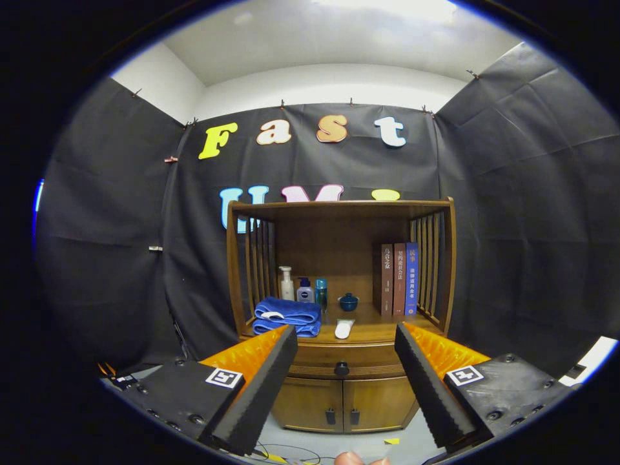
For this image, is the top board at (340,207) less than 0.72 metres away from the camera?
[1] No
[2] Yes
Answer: 2
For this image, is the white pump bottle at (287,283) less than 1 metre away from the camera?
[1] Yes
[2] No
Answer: 1
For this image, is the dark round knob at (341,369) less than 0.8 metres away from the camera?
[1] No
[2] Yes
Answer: 2
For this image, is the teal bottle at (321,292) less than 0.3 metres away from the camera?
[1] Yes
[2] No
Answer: 2
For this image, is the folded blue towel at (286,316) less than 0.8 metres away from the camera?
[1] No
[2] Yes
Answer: 2
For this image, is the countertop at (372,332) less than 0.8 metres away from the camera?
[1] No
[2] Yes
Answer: 2
